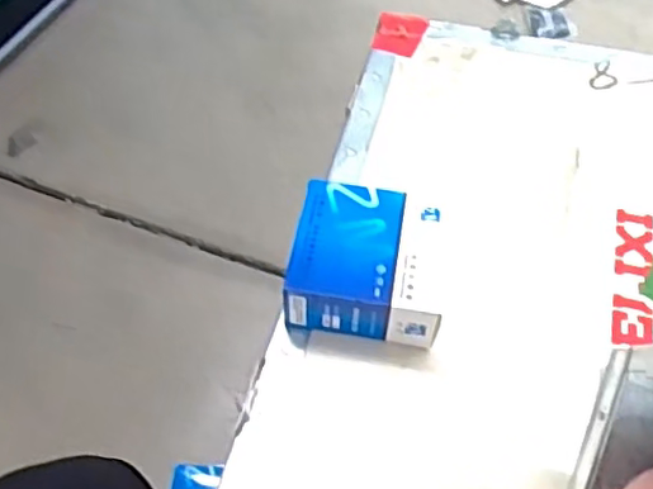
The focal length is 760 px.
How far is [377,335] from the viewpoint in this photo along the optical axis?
0.430 m

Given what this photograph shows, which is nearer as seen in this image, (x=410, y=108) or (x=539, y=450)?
(x=539, y=450)

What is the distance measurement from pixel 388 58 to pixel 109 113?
721mm

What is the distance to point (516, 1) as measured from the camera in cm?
139.4

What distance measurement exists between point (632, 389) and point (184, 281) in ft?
2.447

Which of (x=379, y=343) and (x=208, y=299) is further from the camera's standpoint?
(x=208, y=299)

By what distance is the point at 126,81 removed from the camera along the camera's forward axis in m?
1.227

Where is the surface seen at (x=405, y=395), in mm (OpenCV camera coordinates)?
(43, 84, 419)

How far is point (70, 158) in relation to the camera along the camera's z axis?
3.693 ft

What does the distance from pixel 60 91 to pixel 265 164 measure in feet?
1.224

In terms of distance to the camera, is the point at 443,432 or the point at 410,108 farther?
the point at 410,108

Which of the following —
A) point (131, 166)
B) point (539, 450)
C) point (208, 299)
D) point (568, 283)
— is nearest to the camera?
point (539, 450)

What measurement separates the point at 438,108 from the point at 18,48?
98.9 cm

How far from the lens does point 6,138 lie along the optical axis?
1.145 m

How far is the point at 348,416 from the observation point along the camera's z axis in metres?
0.412

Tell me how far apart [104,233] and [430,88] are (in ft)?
2.064

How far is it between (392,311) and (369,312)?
0.045ft

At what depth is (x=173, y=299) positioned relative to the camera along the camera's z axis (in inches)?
39.48

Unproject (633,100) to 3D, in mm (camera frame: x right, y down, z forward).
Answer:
(223, -105, 555)

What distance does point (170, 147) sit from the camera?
1.148 metres

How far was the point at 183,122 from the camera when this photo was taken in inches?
46.25

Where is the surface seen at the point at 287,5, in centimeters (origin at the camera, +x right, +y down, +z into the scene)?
(-7.1, -43.0, 136.0)

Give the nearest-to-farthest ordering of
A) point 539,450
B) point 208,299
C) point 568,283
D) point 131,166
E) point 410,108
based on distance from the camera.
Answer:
point 539,450
point 568,283
point 410,108
point 208,299
point 131,166
